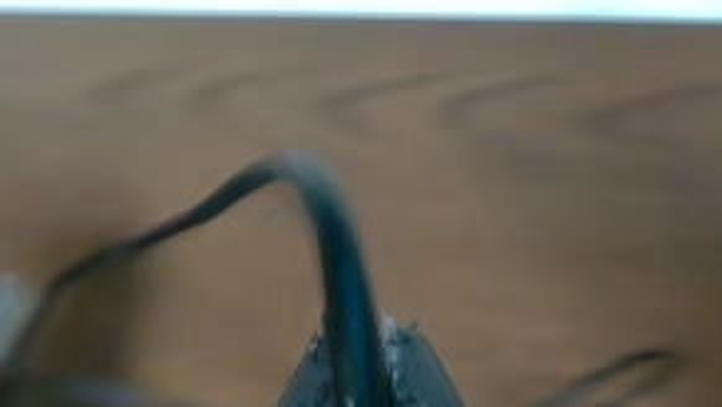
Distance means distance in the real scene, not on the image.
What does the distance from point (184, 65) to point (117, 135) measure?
0.279 feet

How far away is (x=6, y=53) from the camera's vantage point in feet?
2.429

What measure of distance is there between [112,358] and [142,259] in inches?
2.95

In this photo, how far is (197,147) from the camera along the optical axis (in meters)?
0.629

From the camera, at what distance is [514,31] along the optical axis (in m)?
0.639

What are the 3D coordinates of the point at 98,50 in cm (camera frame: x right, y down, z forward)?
(-23.9, -13.9, 71.9)

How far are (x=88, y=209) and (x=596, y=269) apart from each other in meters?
0.371

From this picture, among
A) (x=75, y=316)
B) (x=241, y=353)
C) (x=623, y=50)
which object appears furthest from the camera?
(x=623, y=50)

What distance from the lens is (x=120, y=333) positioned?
54.9cm

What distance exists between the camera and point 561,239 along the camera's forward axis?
527 mm

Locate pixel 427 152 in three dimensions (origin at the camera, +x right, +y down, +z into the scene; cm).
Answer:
(4.9, -3.8, 58.7)

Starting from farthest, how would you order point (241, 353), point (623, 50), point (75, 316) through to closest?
point (623, 50)
point (75, 316)
point (241, 353)

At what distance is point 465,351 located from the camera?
499 millimetres

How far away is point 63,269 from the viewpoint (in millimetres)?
586

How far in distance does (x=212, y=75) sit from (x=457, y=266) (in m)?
0.278

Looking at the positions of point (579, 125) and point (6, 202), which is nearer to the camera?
point (579, 125)

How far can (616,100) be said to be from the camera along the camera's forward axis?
58.2 cm

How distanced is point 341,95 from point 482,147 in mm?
124

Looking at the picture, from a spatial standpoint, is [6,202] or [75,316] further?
[6,202]

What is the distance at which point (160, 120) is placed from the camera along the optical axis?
2.146 ft

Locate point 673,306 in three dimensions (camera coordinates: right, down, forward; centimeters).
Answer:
(18.6, 6.0, 49.0)

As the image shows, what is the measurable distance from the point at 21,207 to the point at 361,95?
0.280m

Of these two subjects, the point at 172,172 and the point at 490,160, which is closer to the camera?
the point at 490,160
